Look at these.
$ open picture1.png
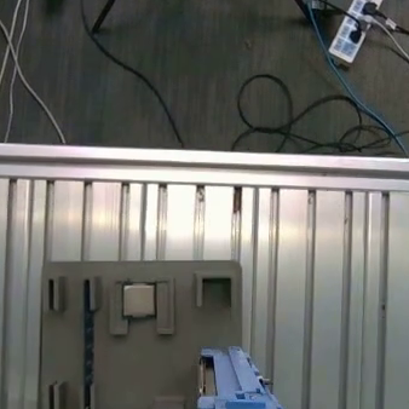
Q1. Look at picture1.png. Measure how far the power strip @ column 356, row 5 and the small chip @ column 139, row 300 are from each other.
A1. The distance from the power strip @ column 356, row 5 to the small chip @ column 139, row 300 is 125.8 centimeters.

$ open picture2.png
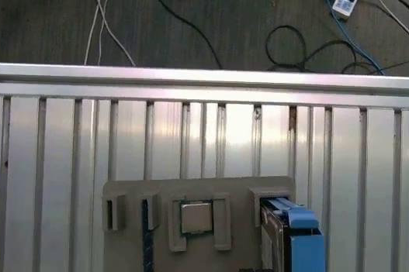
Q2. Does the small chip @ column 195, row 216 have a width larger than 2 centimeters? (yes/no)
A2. yes

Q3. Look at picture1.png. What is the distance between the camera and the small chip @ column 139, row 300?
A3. The range from the camera to the small chip @ column 139, row 300 is 49.2 centimeters.

